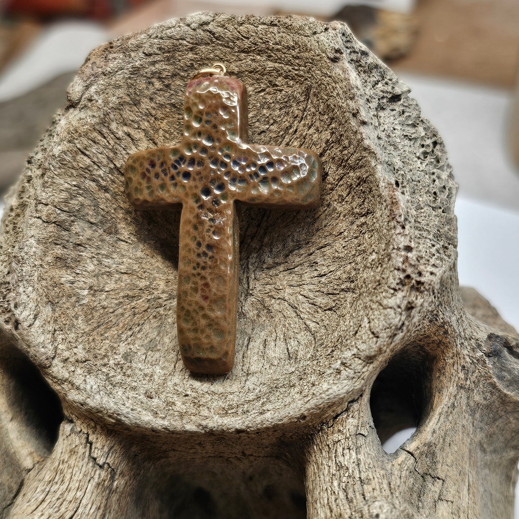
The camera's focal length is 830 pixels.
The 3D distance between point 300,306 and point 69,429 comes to 4cm.
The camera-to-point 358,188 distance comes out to 11cm.
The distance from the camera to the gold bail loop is 12cm.
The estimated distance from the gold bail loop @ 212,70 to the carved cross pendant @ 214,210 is 2cm.
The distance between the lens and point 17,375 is 13cm.
